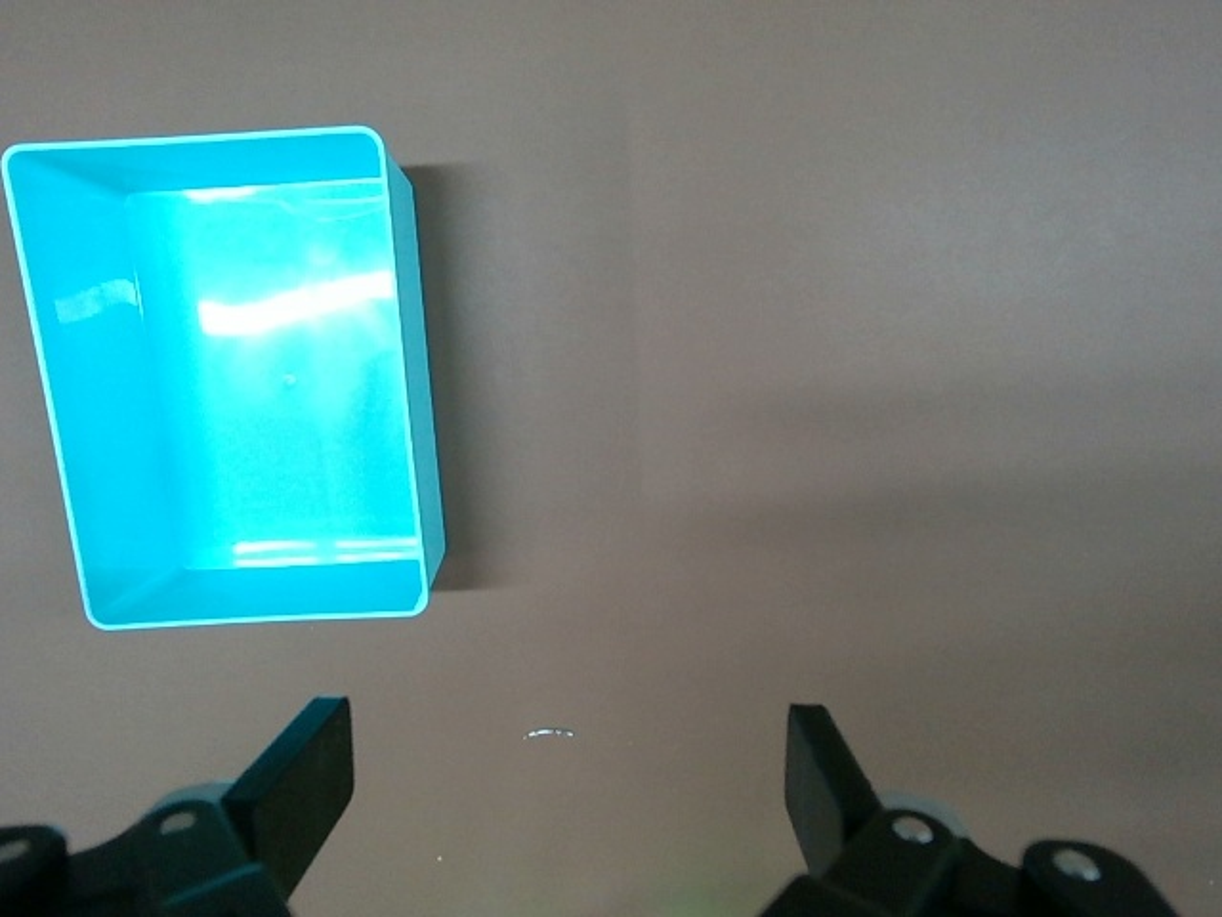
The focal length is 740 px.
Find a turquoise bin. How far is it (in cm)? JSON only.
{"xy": [226, 306], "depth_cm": 57.4}
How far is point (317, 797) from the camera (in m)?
0.136
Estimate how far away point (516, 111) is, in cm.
54.9
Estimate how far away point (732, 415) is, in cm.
59.1
